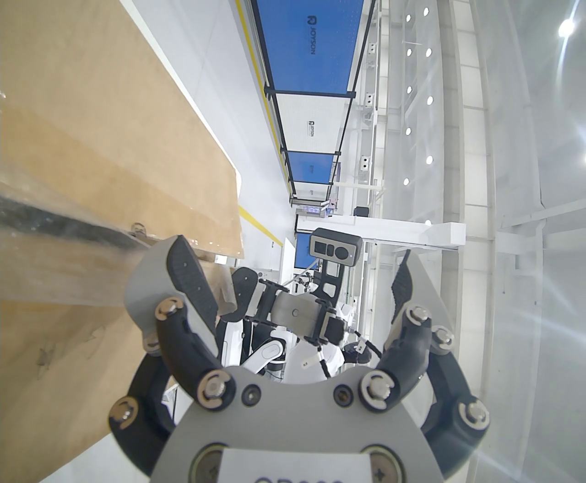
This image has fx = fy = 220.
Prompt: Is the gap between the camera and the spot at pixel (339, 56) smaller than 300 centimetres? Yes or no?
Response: yes

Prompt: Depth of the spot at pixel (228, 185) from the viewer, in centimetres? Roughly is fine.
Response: 26

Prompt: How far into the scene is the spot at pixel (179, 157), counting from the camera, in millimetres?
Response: 167

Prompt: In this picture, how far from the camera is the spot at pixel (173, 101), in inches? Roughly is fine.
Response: 6

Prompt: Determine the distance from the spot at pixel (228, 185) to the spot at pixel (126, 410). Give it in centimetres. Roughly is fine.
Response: 23

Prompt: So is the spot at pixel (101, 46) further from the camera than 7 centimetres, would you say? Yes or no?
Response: yes

